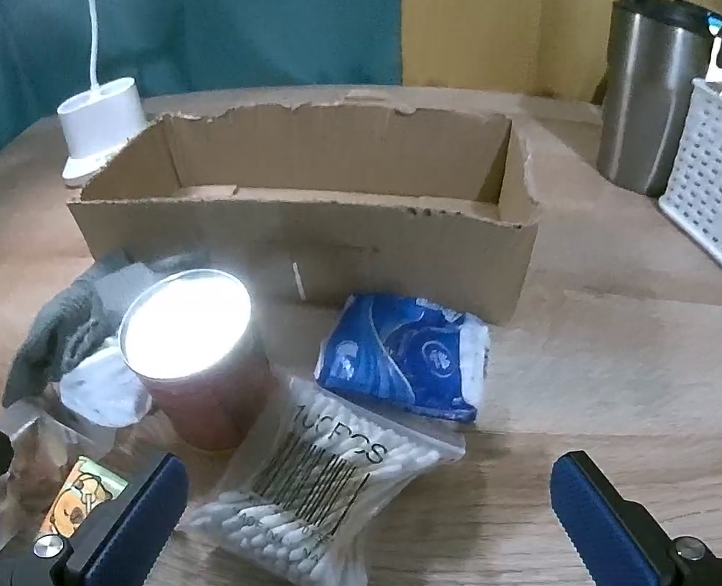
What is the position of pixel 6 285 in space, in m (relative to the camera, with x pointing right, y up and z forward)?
(-0.289, 0.013, 0.276)

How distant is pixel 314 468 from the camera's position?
0.14m

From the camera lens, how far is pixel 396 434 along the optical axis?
0.16m

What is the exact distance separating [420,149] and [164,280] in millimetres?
186

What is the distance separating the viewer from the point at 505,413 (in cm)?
18.9

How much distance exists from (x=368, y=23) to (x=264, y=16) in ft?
0.40

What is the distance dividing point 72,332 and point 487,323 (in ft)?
0.67

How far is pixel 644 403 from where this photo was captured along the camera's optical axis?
184 millimetres

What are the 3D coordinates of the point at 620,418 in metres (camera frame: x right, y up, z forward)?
(0.125, -0.058, 0.180)

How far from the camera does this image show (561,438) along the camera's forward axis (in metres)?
0.18

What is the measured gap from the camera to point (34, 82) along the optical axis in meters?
0.51

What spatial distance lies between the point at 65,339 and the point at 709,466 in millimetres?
314

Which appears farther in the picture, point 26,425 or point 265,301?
point 265,301

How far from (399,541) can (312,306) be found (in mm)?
132

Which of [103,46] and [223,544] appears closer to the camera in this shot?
[223,544]

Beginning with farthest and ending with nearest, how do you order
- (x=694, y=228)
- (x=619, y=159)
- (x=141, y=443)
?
(x=619, y=159) > (x=694, y=228) > (x=141, y=443)

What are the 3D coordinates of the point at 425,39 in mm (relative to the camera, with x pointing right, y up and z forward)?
(73, 295, 449)

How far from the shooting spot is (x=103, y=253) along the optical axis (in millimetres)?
244

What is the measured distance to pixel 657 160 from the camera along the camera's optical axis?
0.29 metres

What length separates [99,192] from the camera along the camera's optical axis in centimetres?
24.4

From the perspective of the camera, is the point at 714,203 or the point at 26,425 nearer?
the point at 26,425

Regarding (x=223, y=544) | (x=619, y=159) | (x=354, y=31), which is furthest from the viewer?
(x=354, y=31)

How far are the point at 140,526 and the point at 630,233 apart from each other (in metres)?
0.33
